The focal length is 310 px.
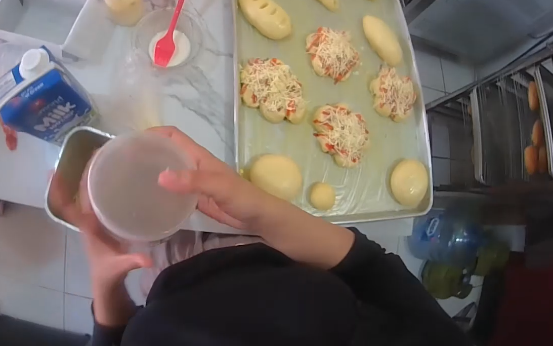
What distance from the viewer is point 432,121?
1.519 metres

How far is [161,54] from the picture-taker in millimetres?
461

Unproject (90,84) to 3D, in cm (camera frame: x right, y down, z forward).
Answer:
(-31.9, -15.4, 45.6)

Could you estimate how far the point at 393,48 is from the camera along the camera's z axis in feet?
1.928

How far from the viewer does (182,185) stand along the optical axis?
0.740ft

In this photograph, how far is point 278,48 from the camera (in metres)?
0.553

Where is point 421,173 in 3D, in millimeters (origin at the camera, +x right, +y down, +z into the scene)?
(292, 7, 574)

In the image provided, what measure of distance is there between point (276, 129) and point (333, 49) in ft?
0.597

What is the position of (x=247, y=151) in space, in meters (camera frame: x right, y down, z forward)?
(-0.050, -0.037, 0.527)

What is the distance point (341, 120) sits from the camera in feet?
1.735

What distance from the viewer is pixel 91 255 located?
0.876ft

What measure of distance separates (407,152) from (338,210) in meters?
0.196

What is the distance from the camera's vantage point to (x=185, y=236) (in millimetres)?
532

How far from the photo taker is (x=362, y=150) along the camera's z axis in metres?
0.553
